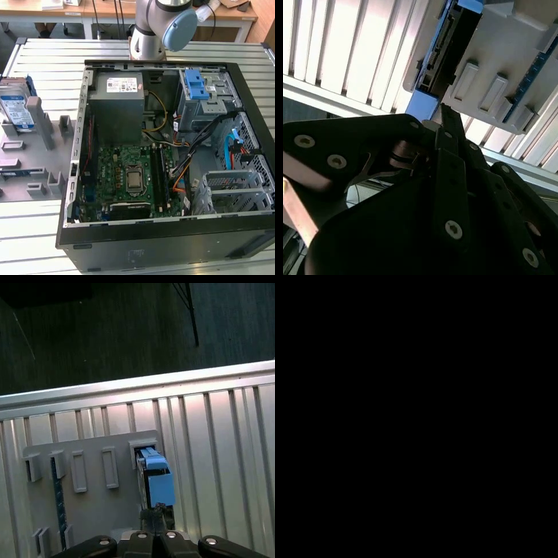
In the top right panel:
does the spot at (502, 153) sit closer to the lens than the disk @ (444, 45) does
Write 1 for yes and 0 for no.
0
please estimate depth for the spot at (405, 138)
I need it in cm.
10.5 cm from the camera.
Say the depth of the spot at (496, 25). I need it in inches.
Depth: 11.1 in.
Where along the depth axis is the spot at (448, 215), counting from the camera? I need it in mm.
I'd estimate 68 mm.
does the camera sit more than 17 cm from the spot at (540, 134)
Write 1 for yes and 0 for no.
1
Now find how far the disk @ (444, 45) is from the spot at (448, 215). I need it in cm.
I get 13.2 cm.
